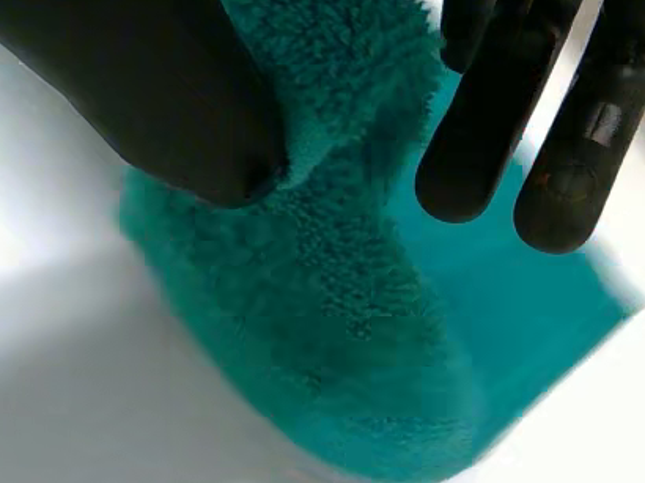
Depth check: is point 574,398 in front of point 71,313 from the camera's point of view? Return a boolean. false
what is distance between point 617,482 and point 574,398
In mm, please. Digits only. 39
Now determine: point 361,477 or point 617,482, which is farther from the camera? point 617,482
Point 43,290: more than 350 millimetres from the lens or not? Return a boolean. false
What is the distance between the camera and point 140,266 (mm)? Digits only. 201
